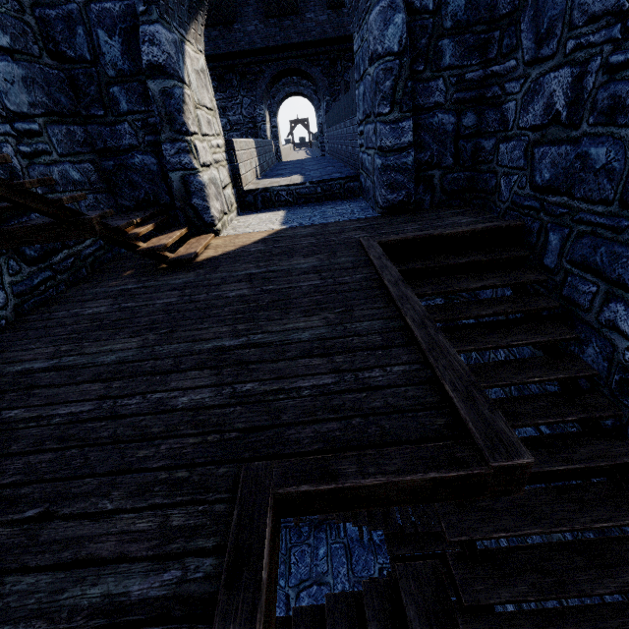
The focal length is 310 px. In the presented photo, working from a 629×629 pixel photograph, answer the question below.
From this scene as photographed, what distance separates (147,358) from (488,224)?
414 cm

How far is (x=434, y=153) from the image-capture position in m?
5.02

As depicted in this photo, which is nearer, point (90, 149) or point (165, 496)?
point (165, 496)

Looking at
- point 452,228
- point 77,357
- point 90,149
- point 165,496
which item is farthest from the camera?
point 90,149

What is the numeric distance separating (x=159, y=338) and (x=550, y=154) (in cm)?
454

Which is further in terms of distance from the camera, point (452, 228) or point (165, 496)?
point (452, 228)

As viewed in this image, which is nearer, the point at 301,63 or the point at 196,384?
the point at 196,384

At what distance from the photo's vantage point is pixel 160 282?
3766mm

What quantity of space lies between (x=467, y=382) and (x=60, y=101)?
5.96 meters

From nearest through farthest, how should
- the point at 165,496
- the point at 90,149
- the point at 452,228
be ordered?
1. the point at 165,496
2. the point at 452,228
3. the point at 90,149

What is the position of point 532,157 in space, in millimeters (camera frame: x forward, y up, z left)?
(3869, 1929, -2678)

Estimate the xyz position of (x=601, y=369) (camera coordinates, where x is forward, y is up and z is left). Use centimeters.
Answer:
(323, -56, -295)

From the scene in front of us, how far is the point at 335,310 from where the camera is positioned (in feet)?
8.72

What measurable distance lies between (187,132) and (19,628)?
5217 millimetres

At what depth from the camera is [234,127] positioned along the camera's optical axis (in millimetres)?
14922

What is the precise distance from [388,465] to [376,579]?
2169mm

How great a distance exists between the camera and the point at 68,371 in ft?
7.64

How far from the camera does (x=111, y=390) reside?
6.77ft

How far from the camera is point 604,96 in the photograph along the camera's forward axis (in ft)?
9.39

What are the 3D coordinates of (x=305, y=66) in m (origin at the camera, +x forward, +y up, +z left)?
(13.83, 10.91, 0.41)

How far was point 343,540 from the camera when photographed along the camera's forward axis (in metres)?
9.68

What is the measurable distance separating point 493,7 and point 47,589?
6650mm

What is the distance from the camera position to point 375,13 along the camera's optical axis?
13.6 ft
